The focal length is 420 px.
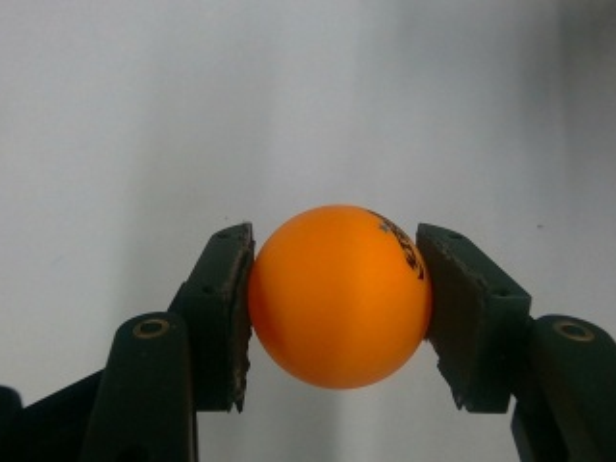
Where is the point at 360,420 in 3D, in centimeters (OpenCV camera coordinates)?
(2.1, 7.7, 16.9)

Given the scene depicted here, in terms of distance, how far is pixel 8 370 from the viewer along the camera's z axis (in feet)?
0.636

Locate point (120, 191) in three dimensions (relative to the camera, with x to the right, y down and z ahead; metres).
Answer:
(-0.095, -0.020, 0.210)

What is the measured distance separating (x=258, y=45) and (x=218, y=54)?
22 mm

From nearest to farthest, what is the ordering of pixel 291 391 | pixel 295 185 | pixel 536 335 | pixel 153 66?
pixel 536 335, pixel 291 391, pixel 295 185, pixel 153 66

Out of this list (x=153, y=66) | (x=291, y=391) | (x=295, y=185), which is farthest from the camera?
(x=153, y=66)

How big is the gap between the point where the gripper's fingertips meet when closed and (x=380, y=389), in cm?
8.4

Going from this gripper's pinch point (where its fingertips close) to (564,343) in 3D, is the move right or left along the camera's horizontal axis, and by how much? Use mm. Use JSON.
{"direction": "right", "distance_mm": 30}

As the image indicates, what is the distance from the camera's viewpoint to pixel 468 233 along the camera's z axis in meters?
0.182

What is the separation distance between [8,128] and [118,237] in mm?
100

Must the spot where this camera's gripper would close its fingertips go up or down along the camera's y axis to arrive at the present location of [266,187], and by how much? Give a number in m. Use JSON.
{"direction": "up", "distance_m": 0.028}

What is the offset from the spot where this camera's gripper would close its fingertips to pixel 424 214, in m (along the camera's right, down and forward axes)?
(0.045, -0.015, 0.073)

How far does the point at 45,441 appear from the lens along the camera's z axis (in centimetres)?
5.6

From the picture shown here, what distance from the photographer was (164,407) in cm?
5.1

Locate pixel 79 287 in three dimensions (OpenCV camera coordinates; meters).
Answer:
(-0.111, 0.028, 0.200)

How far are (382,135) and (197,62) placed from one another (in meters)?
0.108

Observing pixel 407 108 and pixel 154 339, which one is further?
pixel 407 108

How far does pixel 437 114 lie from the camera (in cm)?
19.8

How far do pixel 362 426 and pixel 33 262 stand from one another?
0.176 m

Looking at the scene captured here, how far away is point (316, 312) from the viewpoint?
0.228 feet

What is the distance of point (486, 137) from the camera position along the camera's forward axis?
0.630 ft

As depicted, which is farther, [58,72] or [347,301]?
[58,72]

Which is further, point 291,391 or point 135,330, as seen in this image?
point 291,391

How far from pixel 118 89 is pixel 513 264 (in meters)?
0.216

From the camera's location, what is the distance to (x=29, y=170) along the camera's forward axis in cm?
22.0

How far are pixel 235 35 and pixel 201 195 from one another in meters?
0.091

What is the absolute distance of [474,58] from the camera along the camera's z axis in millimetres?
202
